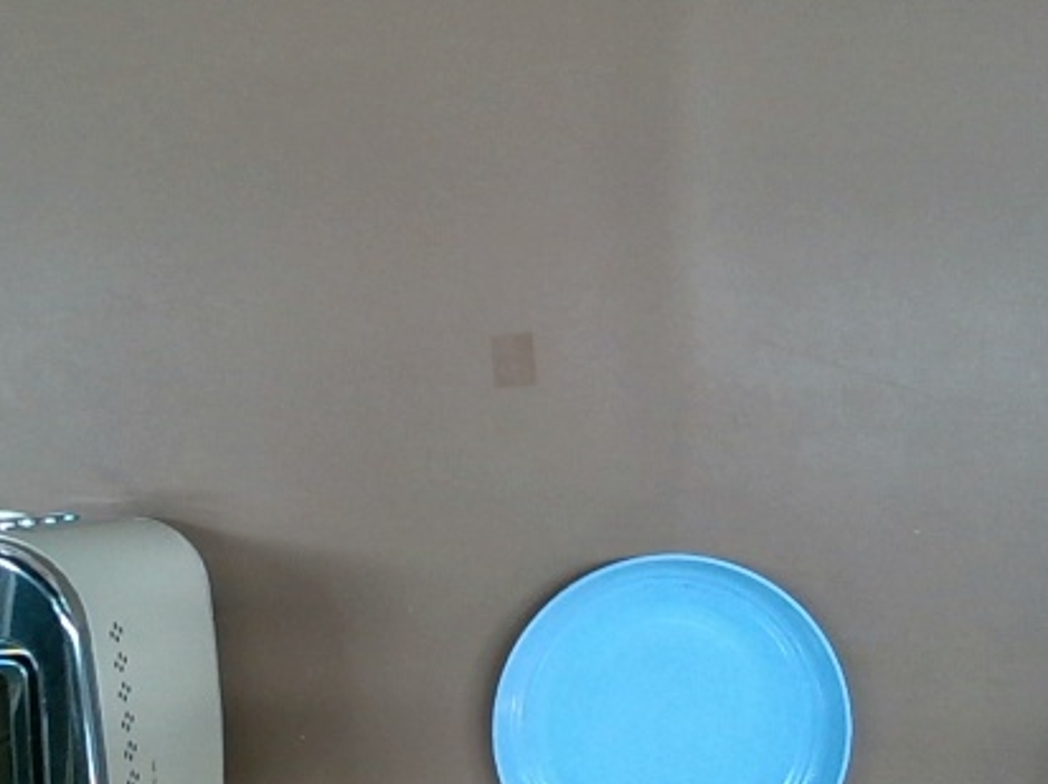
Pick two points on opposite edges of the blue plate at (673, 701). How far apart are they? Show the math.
Real size ≈ 19.9 cm
Opposite edges: (500, 781), (841, 671)
Size in the image = √((841 - 500)² + (781 - 671)²) = 358 px
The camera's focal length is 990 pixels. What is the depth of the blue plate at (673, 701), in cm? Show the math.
Depth = focal length × real size / size in the image = 990 × 19.9 / 358 = 55.0 cm
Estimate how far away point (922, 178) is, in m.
0.55
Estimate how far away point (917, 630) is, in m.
0.56
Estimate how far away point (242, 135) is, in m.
0.56
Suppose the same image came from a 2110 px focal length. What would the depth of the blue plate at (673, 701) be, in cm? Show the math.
Depth = focal length × real size / size in the image = 2110 × 19.9 / 358 = 117.3 cm
